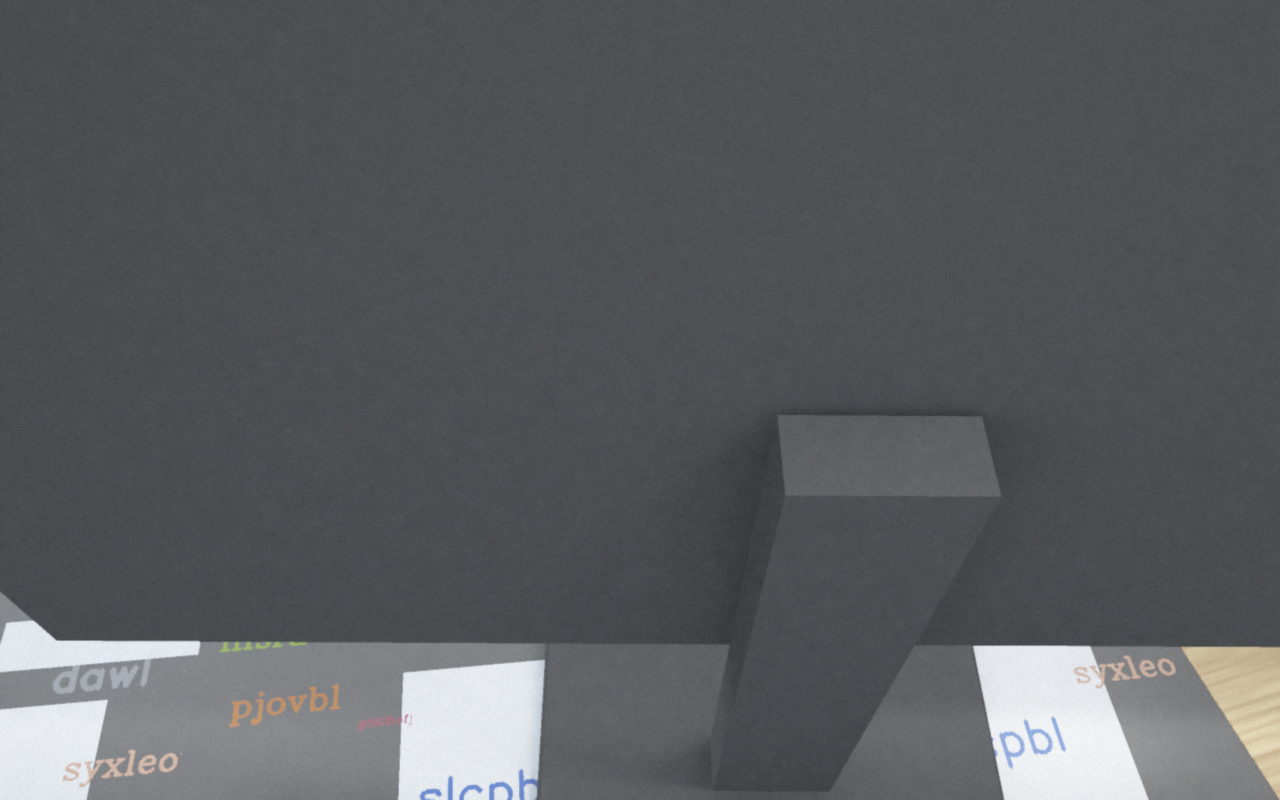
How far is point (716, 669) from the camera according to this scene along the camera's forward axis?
1.671 feet

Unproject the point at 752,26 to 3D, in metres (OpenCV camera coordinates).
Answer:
(0.020, -0.066, 0.178)

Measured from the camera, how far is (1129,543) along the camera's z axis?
13.09 inches

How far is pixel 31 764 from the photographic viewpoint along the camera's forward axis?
48.8 centimetres

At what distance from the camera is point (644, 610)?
0.38 m

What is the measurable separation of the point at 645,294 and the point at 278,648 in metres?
0.38

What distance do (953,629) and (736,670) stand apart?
3.45 inches

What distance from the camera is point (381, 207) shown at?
213 millimetres

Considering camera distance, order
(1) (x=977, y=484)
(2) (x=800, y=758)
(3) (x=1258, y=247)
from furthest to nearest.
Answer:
(2) (x=800, y=758)
(1) (x=977, y=484)
(3) (x=1258, y=247)

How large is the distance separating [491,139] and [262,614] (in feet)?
0.82

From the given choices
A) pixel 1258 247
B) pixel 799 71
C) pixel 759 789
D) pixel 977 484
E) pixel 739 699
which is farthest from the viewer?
pixel 759 789

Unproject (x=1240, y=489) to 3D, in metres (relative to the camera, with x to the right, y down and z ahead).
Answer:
(0.181, 0.027, 0.305)

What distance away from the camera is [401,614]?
378 mm

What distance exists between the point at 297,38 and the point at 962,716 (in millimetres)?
443

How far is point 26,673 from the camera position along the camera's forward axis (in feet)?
1.69

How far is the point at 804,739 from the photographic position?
1.355 feet

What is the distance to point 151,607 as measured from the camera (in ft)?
1.23

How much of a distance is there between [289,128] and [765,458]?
6.19 inches

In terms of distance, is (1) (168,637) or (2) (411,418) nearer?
(2) (411,418)

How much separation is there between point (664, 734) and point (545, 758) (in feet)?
0.19

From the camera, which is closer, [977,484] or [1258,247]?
[1258,247]

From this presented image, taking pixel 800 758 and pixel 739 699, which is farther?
pixel 800 758

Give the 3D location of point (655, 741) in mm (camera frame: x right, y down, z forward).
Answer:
(7, 165, 488)
